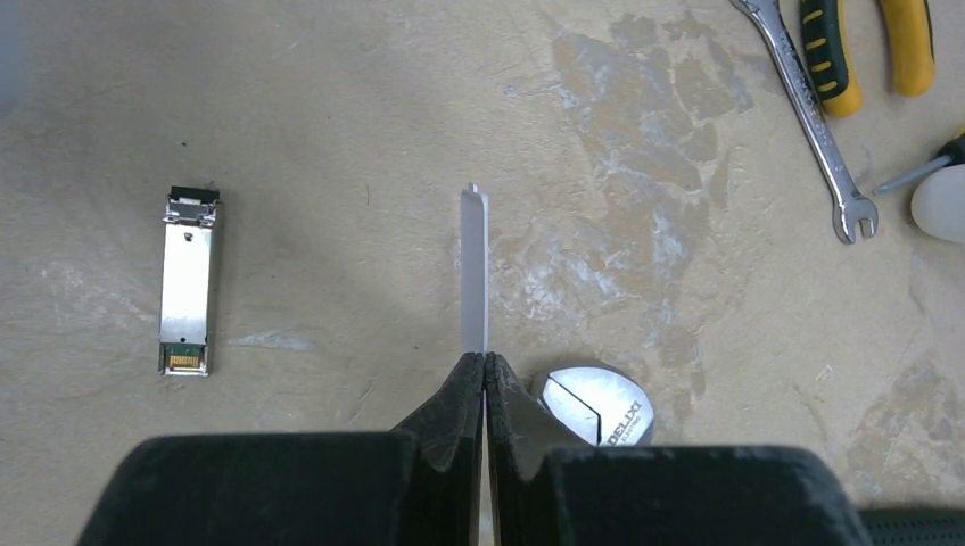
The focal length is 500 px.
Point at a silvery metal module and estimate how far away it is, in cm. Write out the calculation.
Position in the image: (192, 213)
Opposite edges: (187, 375), (194, 188)
Apparent size = √((194 - 187)² + (375 - 188)²) = 187 px
Actual size ≈ 5.8 cm
Depth = focal length · actual size / apparent size = 500 · 5.8 / 187 = 15.5 cm
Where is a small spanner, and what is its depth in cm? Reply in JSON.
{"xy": [856, 211], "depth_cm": 22.0}
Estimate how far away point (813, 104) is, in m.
0.212
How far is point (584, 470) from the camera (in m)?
0.033
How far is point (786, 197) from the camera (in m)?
0.216
